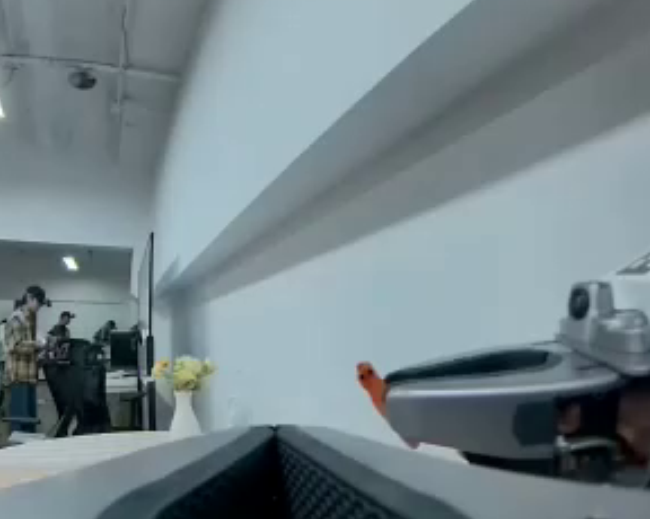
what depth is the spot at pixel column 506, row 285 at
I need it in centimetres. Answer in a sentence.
The z-distance from the camera to the spot at pixel column 506, row 285 is 50.7 cm.
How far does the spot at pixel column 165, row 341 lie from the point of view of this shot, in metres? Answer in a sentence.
The spot at pixel column 165, row 341 sits 2.857 m from the camera.
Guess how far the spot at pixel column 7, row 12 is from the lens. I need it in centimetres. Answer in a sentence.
From where the picture was taken, the spot at pixel column 7, row 12 is about 129.4 cm away.
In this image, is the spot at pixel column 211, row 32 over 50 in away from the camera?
yes
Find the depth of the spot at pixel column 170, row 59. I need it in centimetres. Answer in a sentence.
The spot at pixel column 170, row 59 is at a depth of 208.5 cm.
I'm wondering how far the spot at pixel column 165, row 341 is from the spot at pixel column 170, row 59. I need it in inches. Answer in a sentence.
The real-world distance between the spot at pixel column 170, row 59 and the spot at pixel column 165, row 341 is approximately 94.4 in.
